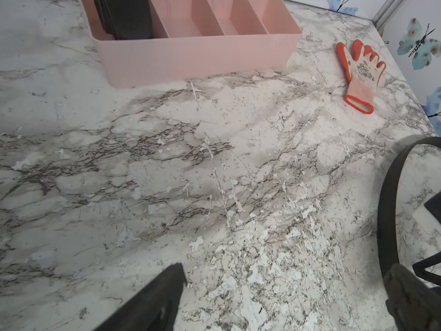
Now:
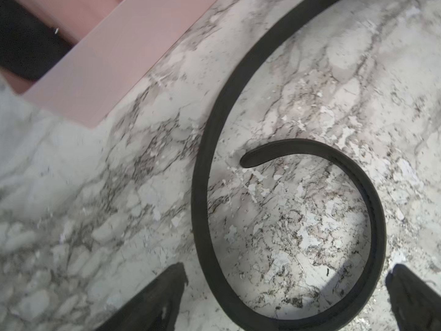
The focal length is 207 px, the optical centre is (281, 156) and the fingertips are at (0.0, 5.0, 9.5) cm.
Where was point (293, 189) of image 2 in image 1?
[260, 230]
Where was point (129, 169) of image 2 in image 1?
[131, 141]
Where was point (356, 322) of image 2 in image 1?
out of view
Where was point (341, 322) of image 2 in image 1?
out of view
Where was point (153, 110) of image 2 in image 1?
[178, 109]
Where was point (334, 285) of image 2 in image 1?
[261, 324]
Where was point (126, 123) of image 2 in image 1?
[149, 103]
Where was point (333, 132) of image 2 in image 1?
[302, 204]
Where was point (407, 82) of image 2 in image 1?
[355, 197]
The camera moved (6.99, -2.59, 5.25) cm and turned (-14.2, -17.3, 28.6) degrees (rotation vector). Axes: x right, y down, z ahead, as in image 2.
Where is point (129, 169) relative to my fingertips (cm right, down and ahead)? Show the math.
In image 1: (131, 141)
Lens distortion: small
With the camera's turn undone = (131, 141) rotated by (14.2, 17.3, -28.6) degrees = (206, 146)
Shift in x = 206 - 129 = 77 px
Pixels from centre = 206 - 281 = -75 px
Depth = (focal length * move right - pixels from centre * move ahead) / shift = (207 * 6.99 - (-75) * 5.25) / 77 = (1446.93 - (-393.75)) / 77 = 1840.68 / 77 = 23.9 cm
Right of the camera = (x - centre x) * depth / focal length = (129 - 281) * 23.9 / 207 = -17.5 cm
Down from the camera = (y - centre y) * depth / focal length = (169 - 156) * 23.9 / 207 = 1.5 cm
Offset = (right, down, depth) - fingertips = (-17.5, 1.5, 23.9) - (0.0, 5.0, 9.5) = (-17.5, -3.5, 14.4) cm
Between the fingers? no
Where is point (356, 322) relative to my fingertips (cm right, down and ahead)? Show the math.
In image 1: out of view, so can't triangulate
Depth by eye: about 18.7 cm
Right of the camera: about 6.8 cm
Down from the camera: about 14.1 cm
Offset = (right, down, depth) - fingertips = (6.8, 14.1, 18.7) - (0.0, 5.0, 9.5) = (6.8, 9.1, 9.2) cm
Between the fingers? no
